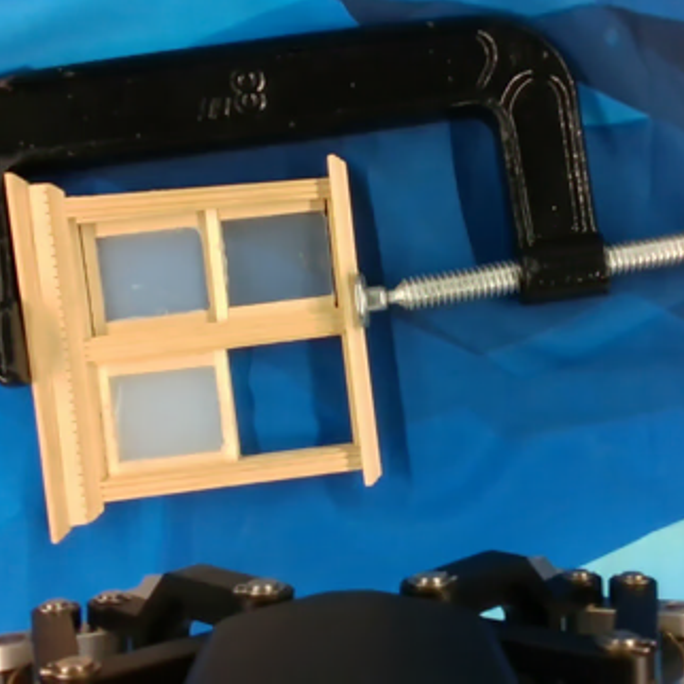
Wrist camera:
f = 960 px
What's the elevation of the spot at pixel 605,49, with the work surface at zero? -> 0.000 metres
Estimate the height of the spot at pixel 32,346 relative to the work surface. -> 0.025 metres
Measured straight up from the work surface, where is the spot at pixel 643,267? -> 0.018 metres
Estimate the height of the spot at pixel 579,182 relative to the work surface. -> 0.017 metres
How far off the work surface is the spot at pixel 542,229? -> 0.019 metres
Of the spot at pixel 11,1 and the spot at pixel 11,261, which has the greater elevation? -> the spot at pixel 11,261
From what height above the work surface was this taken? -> 0.446 metres
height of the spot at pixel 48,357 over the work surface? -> 0.022 metres
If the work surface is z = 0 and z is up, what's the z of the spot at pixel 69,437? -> 0.018 metres
